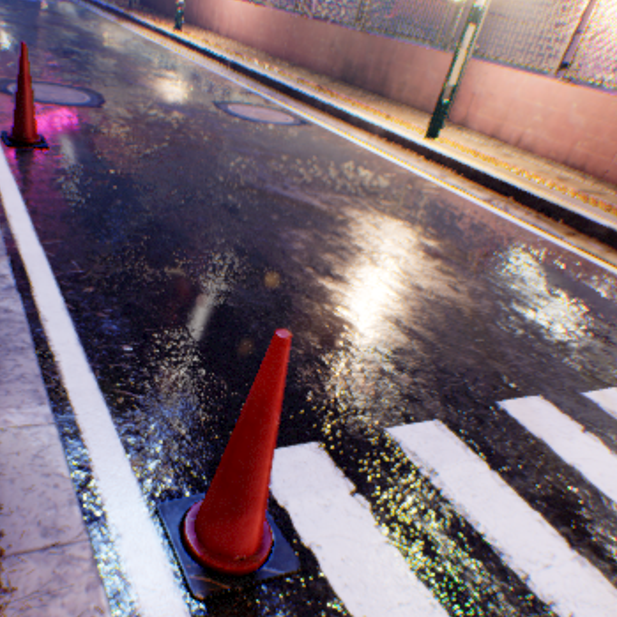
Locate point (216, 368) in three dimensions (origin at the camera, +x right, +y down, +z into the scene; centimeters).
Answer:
(-47, 31, 278)

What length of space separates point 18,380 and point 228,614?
4.43 ft

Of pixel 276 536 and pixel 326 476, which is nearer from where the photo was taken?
pixel 276 536

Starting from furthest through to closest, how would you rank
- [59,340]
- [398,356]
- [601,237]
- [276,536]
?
[601,237]
[398,356]
[59,340]
[276,536]

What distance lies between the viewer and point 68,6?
20.0 meters

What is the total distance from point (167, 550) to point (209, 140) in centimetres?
596

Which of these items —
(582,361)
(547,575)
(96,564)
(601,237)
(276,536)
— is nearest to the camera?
(96,564)

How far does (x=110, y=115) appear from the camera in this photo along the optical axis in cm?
699

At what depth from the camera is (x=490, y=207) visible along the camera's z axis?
278 inches

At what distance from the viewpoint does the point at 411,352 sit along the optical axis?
346 centimetres

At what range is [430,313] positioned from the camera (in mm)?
4023

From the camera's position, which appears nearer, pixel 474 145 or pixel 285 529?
pixel 285 529

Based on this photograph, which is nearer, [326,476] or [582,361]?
[326,476]

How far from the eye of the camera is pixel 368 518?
2.17 meters

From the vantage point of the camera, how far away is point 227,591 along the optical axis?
169 cm

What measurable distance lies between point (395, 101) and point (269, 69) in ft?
9.85

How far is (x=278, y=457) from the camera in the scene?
234 cm

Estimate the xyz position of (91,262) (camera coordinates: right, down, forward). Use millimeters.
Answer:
(-1382, -290, 3437)

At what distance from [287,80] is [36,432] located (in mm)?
11075

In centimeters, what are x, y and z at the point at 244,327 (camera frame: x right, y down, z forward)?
(-38, 12, 321)

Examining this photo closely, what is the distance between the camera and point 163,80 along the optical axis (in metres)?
10.2

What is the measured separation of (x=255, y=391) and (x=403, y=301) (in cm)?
266

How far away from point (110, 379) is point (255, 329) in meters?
0.98
